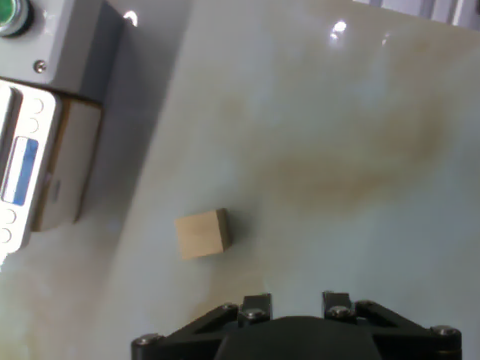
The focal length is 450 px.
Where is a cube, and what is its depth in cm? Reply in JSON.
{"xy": [202, 235], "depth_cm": 31.7}
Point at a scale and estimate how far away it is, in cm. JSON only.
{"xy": [26, 164], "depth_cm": 27.6}
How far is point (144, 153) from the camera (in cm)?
33.6
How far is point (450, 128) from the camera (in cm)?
33.7
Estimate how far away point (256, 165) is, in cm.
33.7
